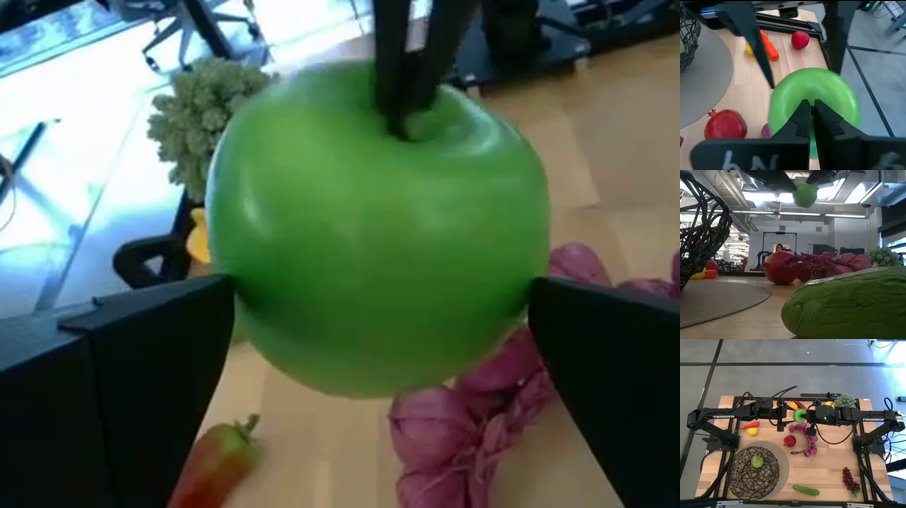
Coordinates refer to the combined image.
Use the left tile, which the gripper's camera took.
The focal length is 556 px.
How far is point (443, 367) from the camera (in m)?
0.113
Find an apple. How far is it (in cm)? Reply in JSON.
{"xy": [373, 227], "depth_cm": 10.1}
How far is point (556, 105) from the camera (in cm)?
54.0
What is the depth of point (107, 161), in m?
2.550
